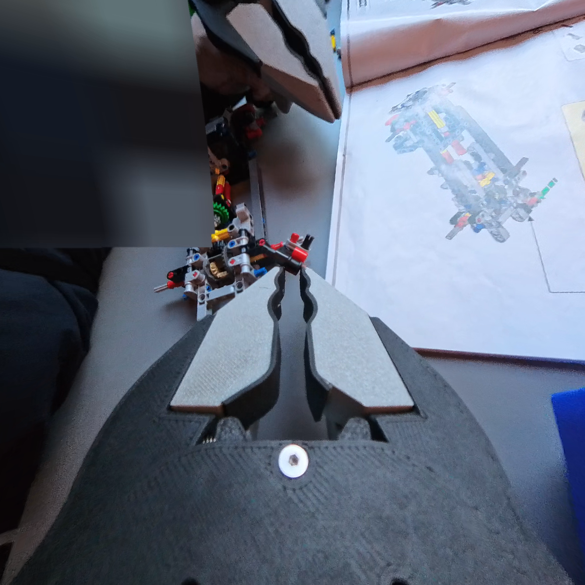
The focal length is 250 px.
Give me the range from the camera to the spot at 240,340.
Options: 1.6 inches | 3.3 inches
3.3 inches
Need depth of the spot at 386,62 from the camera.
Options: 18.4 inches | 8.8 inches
8.8 inches
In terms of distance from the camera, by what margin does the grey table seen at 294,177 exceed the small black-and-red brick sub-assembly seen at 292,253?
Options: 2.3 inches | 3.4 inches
3.4 inches
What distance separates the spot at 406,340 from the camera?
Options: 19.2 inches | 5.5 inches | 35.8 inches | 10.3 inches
5.5 inches
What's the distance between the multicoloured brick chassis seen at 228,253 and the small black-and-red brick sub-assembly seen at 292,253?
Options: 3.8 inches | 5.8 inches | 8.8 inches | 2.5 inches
2.5 inches
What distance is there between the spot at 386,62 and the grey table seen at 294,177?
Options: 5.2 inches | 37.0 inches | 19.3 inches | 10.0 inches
5.2 inches
